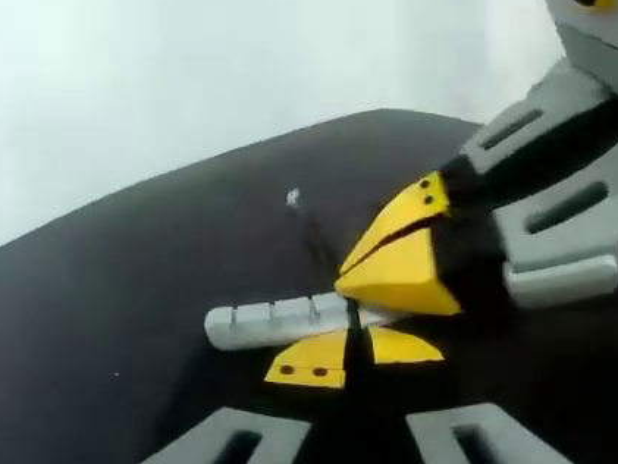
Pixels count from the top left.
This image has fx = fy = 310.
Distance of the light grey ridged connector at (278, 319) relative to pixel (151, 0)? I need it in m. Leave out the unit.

0.319

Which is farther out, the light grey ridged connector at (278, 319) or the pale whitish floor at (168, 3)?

pale whitish floor

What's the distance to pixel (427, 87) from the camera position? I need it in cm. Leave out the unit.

48.0

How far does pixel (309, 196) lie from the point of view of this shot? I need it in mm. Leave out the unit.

230

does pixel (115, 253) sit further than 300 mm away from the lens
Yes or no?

No

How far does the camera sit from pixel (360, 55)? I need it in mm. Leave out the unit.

382

